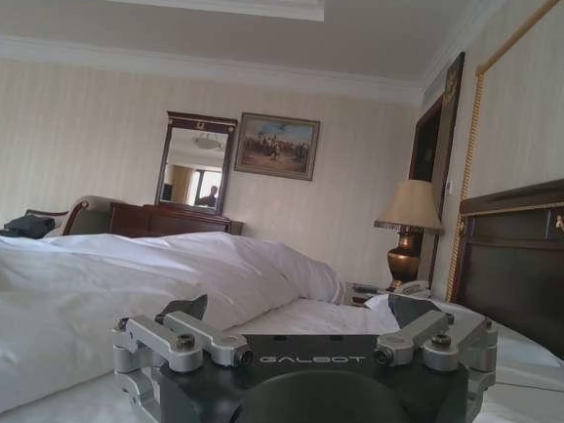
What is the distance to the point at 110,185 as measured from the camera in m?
4.002

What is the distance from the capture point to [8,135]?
413.7cm

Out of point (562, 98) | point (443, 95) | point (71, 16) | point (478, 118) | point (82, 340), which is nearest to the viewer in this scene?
point (82, 340)

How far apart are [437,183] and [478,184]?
27.50 inches

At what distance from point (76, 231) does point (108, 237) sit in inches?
102.72

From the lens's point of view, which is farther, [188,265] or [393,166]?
[393,166]

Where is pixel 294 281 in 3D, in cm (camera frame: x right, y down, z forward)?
(5.2, 29.8, 162.3)

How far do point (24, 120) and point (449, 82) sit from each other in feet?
13.922

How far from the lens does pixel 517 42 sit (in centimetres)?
178.3

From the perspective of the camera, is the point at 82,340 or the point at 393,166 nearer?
the point at 82,340

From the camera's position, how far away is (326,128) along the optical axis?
380.7 cm

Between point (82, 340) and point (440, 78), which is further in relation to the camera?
point (440, 78)

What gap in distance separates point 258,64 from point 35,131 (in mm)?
2525

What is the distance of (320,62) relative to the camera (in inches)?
141.17

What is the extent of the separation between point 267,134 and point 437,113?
62.86 inches

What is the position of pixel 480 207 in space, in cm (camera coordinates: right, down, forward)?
(90.4, -1.8, 173.4)

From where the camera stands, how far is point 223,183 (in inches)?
151.17

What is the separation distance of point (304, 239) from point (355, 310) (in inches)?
80.24

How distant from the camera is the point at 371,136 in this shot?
3.760 m

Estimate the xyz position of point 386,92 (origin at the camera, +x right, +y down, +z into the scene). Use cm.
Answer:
(103.4, -117.4, 376.3)

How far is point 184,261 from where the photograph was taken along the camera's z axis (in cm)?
109.8

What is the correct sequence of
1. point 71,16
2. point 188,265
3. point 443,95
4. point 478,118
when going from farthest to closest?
point 71,16 > point 443,95 > point 478,118 > point 188,265

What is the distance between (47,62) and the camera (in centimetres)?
413.5
